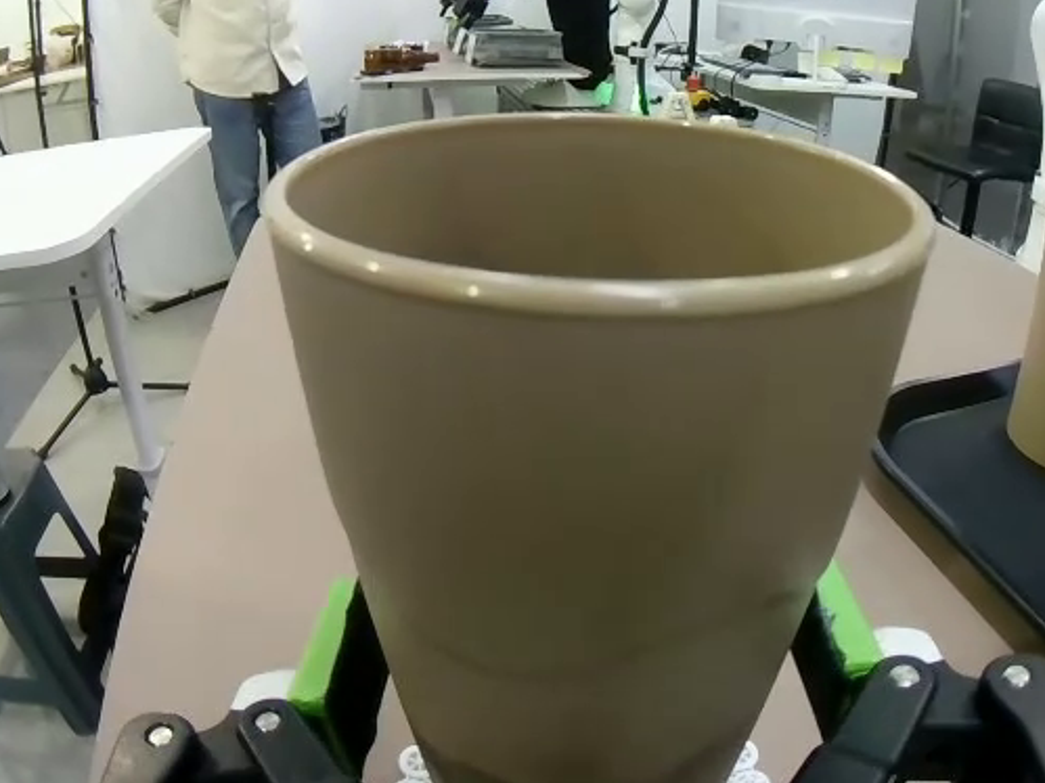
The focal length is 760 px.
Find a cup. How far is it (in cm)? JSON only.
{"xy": [597, 411], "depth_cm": 5.8}
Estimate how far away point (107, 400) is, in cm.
191.6
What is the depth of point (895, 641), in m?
0.101
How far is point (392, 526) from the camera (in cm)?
7.2
